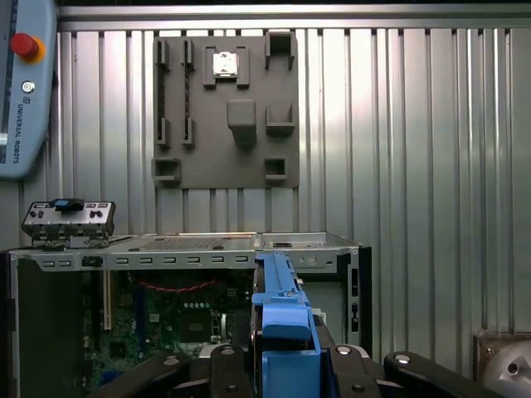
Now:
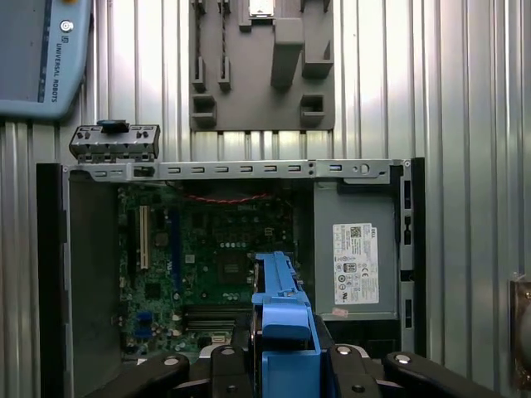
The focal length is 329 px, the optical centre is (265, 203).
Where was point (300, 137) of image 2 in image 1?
[266, 193]
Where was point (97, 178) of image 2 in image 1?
[45, 268]
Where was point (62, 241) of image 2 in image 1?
[10, 330]
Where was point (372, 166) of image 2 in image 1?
[320, 256]
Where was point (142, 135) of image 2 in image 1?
[95, 214]
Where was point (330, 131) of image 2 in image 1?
[295, 188]
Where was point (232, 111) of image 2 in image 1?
[197, 169]
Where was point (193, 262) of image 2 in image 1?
[158, 321]
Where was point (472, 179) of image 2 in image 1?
[436, 235]
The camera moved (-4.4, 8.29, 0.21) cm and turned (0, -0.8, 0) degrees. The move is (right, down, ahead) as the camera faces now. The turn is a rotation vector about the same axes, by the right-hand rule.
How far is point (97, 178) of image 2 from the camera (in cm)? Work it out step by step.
Match in image 1: (45, 268)
Lens distortion: small
Corrected for the turn = (45, 268) rotated by (0, 0.8, 0) degrees = (52, 267)
Parallax in y = 267 − 178 = 89 px
Pixels from centre = 267 − 203 = 64 px
Depth = (focal length × move down − pixels from centre × move ahead) ÷ parallax = (329 × 8.29 − 64 × 0.21) ÷ 89 = (2727.41 − 13.44) ÷ 89 = 2713.97 ÷ 89 = 30.5 cm
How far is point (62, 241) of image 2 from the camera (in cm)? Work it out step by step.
Match in image 1: (10, 330)
Lens distortion: small
Corrected for the turn = (10, 330) rotated by (0, 0.8, 0) degrees = (17, 329)
Parallax in y = 329 − 241 = 88 px
Pixels from centre = 329 − 203 = 126 px
Depth = (focal length × move down − pixels from centre × move ahead) ÷ parallax = (329 × 8.29 − 126 × 0.21) ÷ 88 = (2727.41 − 26.46) ÷ 88 = 2700.95 ÷ 88 = 30.7 cm
